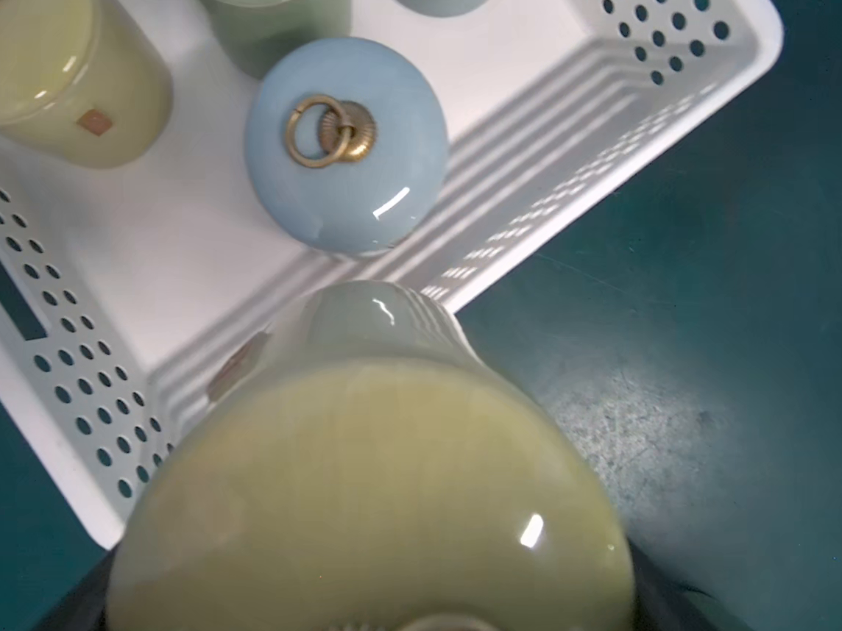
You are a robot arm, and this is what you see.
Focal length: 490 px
**Question:** need width of the pale blue tea canister at (347, 130)
Give it in mm. Roughly is fine.
**Answer:** 78 millimeters

**Question:** Does the pale blue tea canister at (347, 130) or the white basket sit farther from the camera?
**Answer:** the white basket

**Question:** Straight-line distance, the pale blue tea canister at (347, 130) to the white basket at (151, 265)? Give it in mm. Roughly is fine.
**Answer:** 153 millimeters

